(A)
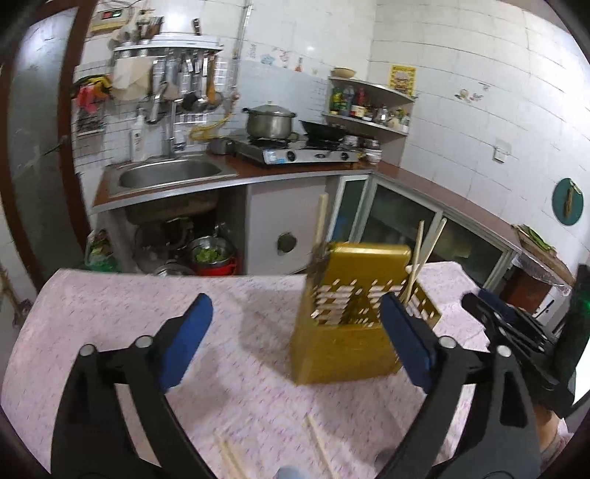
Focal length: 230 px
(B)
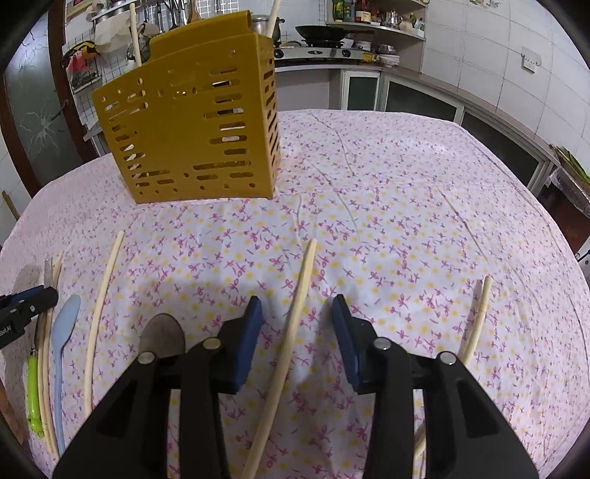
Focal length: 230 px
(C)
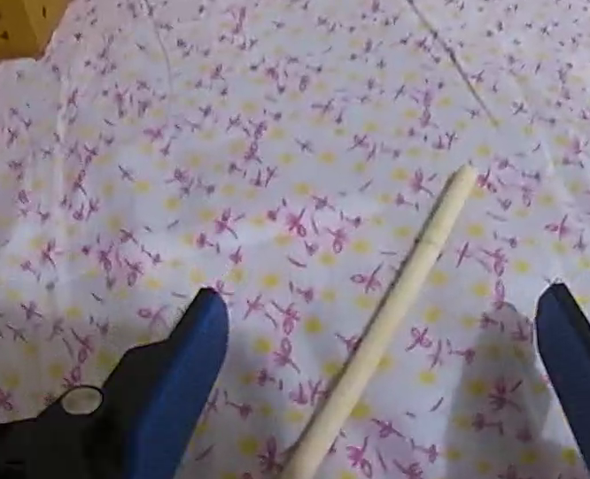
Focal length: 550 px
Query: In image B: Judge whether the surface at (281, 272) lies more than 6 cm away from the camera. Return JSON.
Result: {"result": true}
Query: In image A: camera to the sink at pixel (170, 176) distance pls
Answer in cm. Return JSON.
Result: {"result_cm": 87.5}
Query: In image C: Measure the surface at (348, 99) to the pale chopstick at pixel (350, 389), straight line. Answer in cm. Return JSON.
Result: {"result_cm": 9.8}
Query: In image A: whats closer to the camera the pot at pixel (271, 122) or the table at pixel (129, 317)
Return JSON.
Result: {"result": "table"}
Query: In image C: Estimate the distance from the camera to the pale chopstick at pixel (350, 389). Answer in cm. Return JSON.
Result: {"result_cm": 12.3}
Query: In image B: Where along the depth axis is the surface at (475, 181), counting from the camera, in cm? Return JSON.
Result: {"result_cm": 20.1}
